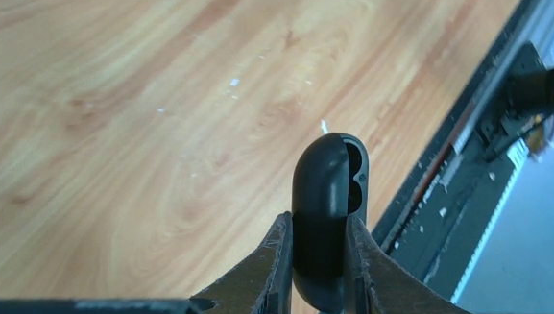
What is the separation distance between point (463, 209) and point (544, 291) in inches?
9.33

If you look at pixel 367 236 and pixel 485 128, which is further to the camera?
pixel 485 128

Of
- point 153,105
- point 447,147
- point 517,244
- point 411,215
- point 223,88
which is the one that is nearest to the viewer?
point 153,105

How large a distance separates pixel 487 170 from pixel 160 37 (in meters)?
0.44

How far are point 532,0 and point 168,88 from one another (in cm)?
60.8

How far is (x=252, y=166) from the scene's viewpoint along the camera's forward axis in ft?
1.25

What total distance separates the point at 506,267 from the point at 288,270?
544mm

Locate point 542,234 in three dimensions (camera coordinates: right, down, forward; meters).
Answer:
(0.413, 0.120, 0.596)

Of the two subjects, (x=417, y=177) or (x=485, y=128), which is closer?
(x=417, y=177)

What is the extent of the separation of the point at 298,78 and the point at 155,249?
20.4 cm

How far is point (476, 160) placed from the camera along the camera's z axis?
1.747 feet

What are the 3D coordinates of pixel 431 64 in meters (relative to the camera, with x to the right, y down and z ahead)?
(0.193, -0.115, 0.505)

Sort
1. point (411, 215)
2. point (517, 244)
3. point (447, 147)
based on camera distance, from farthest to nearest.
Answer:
point (517, 244) → point (447, 147) → point (411, 215)

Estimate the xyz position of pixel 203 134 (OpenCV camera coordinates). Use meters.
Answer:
(-0.062, -0.018, 0.364)

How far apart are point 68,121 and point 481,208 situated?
482mm

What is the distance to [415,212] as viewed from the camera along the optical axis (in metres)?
0.48

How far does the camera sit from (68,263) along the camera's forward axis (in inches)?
12.20

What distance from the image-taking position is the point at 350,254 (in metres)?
0.12

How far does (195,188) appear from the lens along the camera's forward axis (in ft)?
1.17

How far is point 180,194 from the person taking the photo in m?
0.35

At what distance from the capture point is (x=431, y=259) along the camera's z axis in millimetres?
480

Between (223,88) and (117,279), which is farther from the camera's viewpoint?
(223,88)

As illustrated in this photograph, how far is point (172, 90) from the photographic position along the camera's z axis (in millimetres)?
355
